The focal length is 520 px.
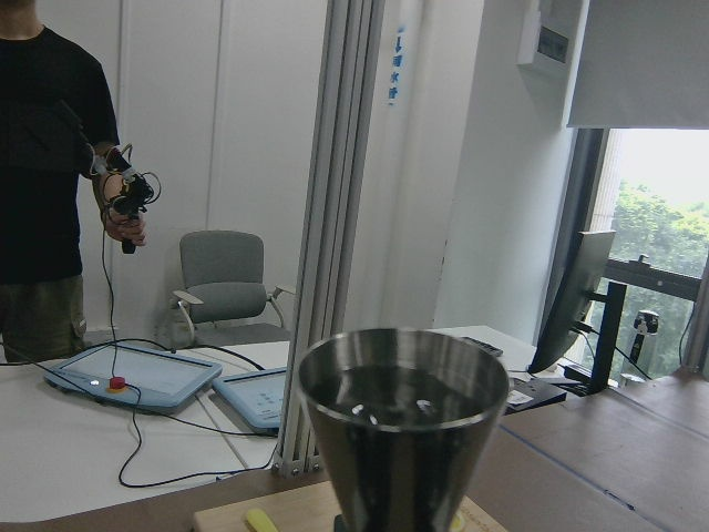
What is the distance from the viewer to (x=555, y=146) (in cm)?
288.6

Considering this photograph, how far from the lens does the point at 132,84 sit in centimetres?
219.5

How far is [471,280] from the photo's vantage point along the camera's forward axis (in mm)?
2695

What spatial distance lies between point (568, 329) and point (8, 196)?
4.503ft

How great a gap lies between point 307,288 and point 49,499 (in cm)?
48.3

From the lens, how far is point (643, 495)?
29.97 inches

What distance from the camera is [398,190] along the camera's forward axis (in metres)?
2.747

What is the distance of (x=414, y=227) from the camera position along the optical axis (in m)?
2.663

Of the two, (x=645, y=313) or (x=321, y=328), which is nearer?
(x=321, y=328)

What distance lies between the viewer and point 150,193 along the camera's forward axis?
3.636ft

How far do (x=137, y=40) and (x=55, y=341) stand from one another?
1.399 meters

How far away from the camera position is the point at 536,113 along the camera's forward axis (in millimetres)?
2726

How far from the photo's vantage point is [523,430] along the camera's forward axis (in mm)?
914

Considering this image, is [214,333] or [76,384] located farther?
[214,333]

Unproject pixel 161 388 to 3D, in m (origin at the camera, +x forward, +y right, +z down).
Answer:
(1.021, -0.384, 0.237)

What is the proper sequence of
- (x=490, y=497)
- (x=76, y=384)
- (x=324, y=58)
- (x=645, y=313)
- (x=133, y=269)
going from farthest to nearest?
(x=133, y=269)
(x=645, y=313)
(x=76, y=384)
(x=490, y=497)
(x=324, y=58)

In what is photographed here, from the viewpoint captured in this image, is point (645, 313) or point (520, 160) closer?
point (645, 313)

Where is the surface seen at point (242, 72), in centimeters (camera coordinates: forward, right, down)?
(246.4, -54.0, -93.9)

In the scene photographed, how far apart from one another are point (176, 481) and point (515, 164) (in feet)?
7.827

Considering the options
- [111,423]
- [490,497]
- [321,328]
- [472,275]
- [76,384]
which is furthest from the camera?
[472,275]

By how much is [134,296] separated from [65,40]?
1.328 m

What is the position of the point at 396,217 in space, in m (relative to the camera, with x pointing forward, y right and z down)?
(2.762, 0.219, -0.274)

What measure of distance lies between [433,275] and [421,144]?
0.669 meters
